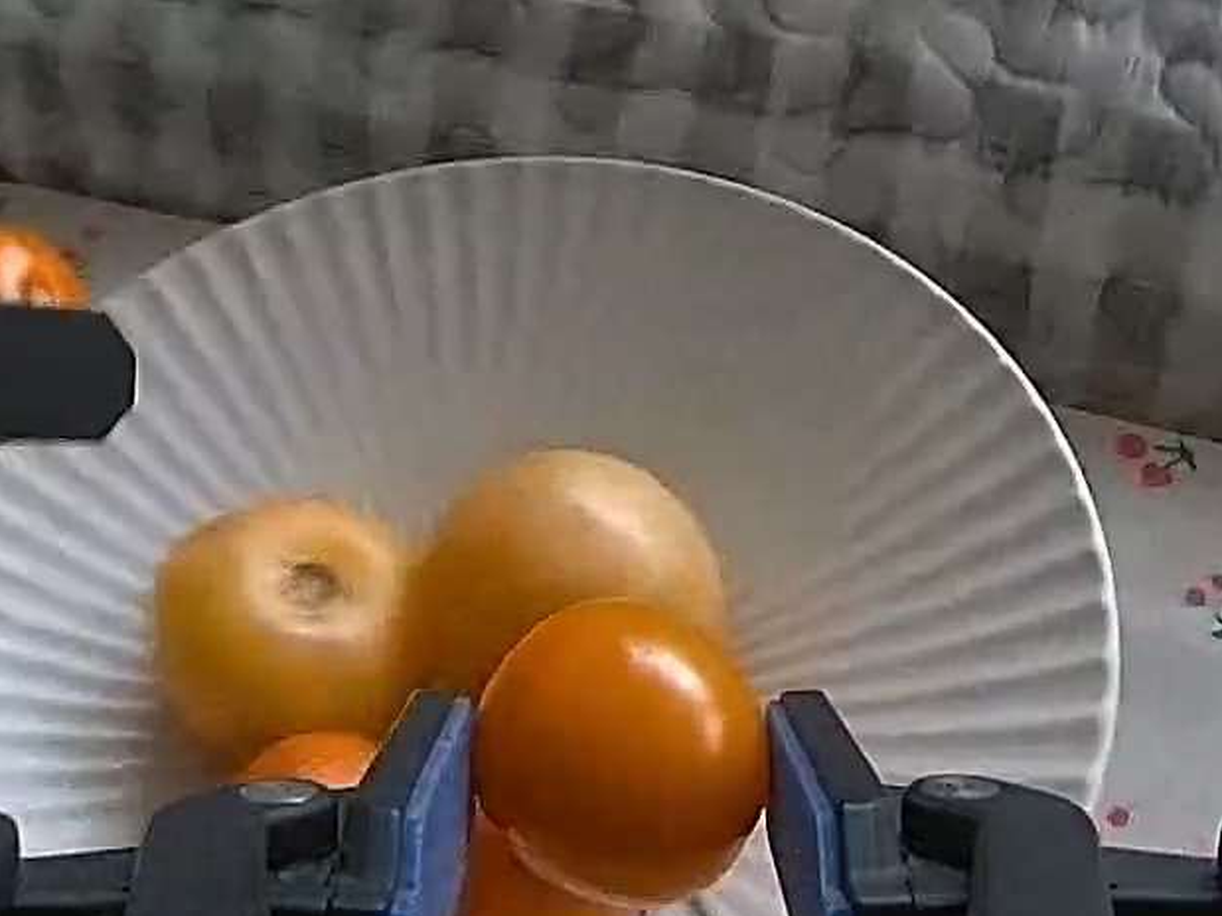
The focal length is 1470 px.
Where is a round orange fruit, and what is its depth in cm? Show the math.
Location: (622, 778)
Edge pixels: (496, 674), (746, 832)
Size in pixels = √((746 − 496)² + (832 − 674)²) = 296 px
Actual size ≈ 2.8 cm
Distance from the camera = focal length × actual size / size in pixels = 1470 × 2.8 / 296 = 13.9 cm
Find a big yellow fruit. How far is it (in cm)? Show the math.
Location: (555, 530)
Edge pixels: (411, 597), (698, 524)
Size in pixels = √((698 − 411)² + (597 − 524)²) = 296 px
Actual size ≈ 4.8 cm
Distance from the camera = focal length × actual size / size in pixels = 1470 × 4.8 / 296 = 23.8 cm
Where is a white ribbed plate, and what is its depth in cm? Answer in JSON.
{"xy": [370, 342], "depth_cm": 29.0}
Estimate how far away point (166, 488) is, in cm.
27.5
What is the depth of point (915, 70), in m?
0.292
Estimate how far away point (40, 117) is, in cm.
36.1
